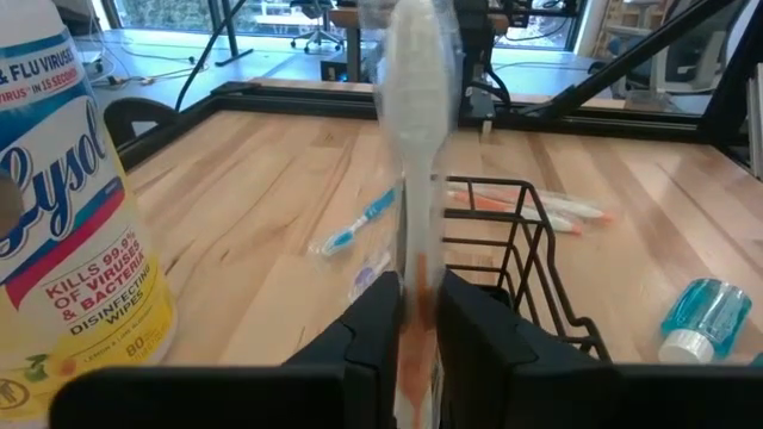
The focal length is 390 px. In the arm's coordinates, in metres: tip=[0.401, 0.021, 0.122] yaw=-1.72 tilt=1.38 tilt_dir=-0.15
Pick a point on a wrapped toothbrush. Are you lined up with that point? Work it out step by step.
Wrapped toothbrush: pixel (416, 142)
Going straight down, the gripper lands at: (419, 285)
Error right in the picture ≈ -0.002 m
Error up in the picture ≈ 0.010 m
Picture right, in the arm's axes = (cos(yaw), sin(yaw)) = (cos(-1.72), sin(-1.72)) = (-0.149, -0.989)
Picture up, in the arm's axes = (-sin(yaw), cos(yaw)) = (0.989, -0.149)
Move = error right · picture right + error up · picture up = -0.002 · (-0.149, -0.989) + 0.010 · (0.989, -0.149) = (0.010, 0.000) m
Goal = tip + move = (0.401, 0.021) + (0.010, 0.000) = (0.411, 0.021) m
Length of the move = √(0.010² + 0.000²) = 0.010 m
Lined up (within 0.02 m)? 0.010 < 0.02, so yes
